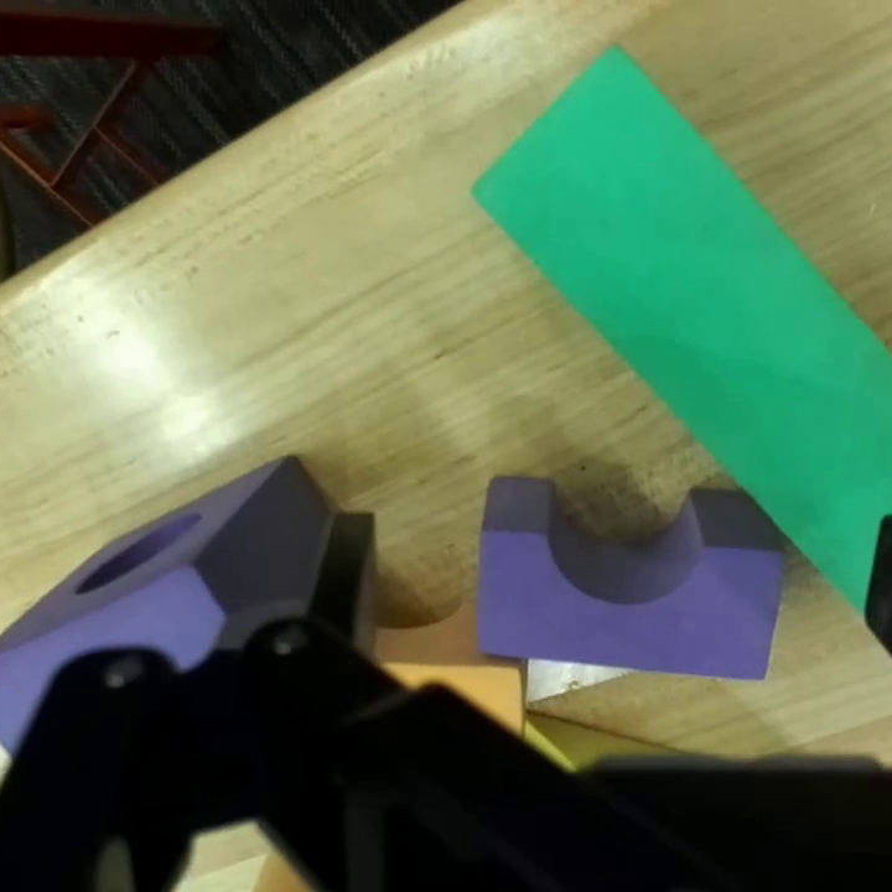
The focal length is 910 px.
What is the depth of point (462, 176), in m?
0.24
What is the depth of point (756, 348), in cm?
17.0
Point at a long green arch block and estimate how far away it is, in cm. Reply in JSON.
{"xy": [753, 322], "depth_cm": 16.9}
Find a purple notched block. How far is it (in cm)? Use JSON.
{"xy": [654, 618], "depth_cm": 23.3}
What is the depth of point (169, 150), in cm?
123.9
